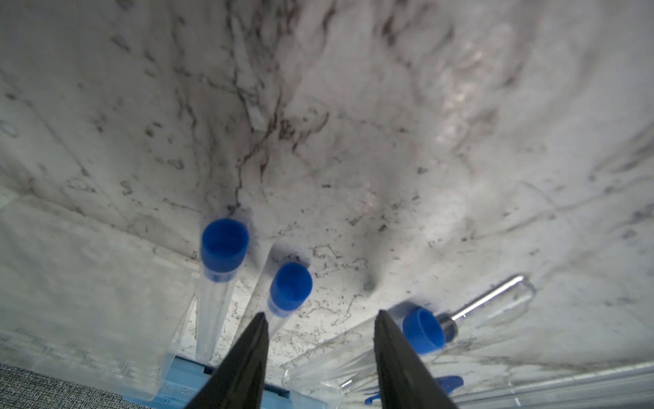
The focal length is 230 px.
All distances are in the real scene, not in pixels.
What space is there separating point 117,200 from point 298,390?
0.257 meters

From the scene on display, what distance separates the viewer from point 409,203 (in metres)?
0.068

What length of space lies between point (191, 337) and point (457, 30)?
232 millimetres

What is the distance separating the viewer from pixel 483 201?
0.212 feet

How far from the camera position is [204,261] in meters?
0.078

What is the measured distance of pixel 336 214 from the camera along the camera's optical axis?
76 mm

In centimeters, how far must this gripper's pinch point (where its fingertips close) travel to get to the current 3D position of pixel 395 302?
3.9

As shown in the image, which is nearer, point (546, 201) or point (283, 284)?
point (546, 201)

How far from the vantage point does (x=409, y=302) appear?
104mm

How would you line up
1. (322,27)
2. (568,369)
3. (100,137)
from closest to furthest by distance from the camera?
(322,27), (100,137), (568,369)

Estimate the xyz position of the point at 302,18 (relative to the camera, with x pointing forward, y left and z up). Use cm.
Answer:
(4.4, 0.3, 3.2)

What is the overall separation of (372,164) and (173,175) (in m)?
0.063

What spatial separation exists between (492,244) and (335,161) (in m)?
0.059

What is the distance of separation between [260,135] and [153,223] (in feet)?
0.213

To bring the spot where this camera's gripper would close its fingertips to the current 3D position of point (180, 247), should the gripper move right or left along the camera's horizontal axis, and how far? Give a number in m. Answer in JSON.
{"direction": "left", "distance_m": 0.059}

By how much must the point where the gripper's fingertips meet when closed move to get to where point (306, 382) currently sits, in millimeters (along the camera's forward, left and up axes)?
(126, 10, -118)

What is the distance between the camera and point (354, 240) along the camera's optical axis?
0.271 feet

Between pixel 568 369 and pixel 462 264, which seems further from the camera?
pixel 568 369

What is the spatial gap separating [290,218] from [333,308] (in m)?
0.063

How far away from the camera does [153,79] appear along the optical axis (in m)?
0.055

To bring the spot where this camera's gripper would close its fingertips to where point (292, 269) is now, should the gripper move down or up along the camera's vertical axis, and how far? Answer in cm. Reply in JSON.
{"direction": "up", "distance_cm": 2.3}

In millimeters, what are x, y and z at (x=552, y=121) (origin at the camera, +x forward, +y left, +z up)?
(49, -51, 15)

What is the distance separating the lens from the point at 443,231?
2.92 inches

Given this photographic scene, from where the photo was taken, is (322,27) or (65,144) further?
(65,144)

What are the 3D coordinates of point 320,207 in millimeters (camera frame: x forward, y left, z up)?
(74, -1, -3)

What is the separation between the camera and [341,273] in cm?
9.7

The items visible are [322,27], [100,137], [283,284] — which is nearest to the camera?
[322,27]
